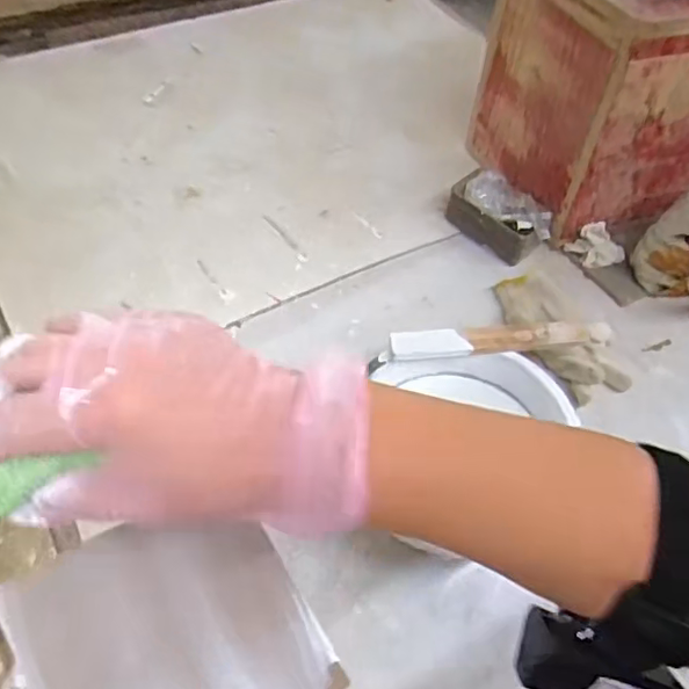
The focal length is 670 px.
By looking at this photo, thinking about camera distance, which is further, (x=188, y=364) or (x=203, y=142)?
(x=203, y=142)

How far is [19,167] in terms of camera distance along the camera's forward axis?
3.222ft

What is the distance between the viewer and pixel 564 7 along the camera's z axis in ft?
2.485

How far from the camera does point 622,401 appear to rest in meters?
0.745

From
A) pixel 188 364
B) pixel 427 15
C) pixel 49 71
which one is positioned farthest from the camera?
pixel 427 15

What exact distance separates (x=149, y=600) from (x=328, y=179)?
786 millimetres

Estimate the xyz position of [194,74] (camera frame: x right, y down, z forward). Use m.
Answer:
(-0.253, -0.456, 1.137)

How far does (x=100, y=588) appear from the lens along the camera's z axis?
0.906 ft

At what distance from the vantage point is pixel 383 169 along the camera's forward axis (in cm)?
102.3

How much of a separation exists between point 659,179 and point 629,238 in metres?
0.087

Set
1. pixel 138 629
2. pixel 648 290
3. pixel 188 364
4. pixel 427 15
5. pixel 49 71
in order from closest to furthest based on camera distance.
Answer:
pixel 188 364 → pixel 138 629 → pixel 648 290 → pixel 49 71 → pixel 427 15

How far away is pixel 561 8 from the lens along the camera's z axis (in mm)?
763

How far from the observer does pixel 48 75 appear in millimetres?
1122

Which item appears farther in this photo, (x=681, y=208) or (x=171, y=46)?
(x=171, y=46)

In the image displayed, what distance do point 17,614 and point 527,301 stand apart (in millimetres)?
655

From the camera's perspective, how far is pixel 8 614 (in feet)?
0.864

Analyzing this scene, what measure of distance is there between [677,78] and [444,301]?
1.194ft

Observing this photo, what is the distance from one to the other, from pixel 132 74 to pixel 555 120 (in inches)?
27.70

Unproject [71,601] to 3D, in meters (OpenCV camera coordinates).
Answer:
(-0.106, 0.100, 0.270)

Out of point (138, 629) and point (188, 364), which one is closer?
point (188, 364)

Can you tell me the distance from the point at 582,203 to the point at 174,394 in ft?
2.400

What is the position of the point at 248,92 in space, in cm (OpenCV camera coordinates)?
(-15.9, -42.2, 112.2)

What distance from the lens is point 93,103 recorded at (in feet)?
3.546
